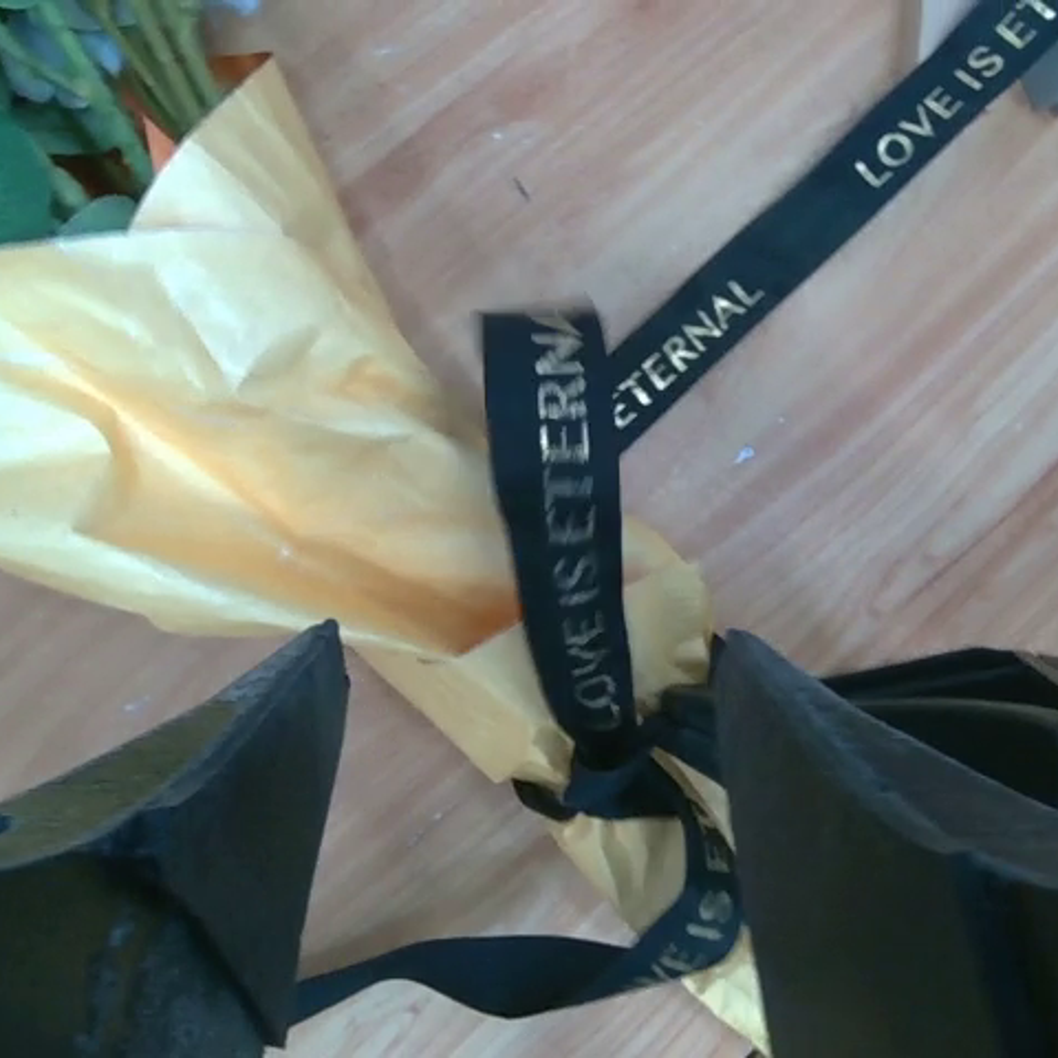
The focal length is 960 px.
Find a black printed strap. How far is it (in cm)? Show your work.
Position in the image: (799, 232)
Opposite edges: (807, 172), (860, 228)
Apparent size = sqrt((860 - 807)^2 + (228 - 172)^2) = 77 px
True size: about 2.3 cm
Depth = focal length * true size / apparent size = 960 * 2.3 / 77 = 28.7 cm
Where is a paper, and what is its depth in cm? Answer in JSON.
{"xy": [142, 413], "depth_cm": 19.1}
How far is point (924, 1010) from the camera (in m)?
0.079
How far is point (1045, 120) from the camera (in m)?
0.303
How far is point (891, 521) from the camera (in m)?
0.294
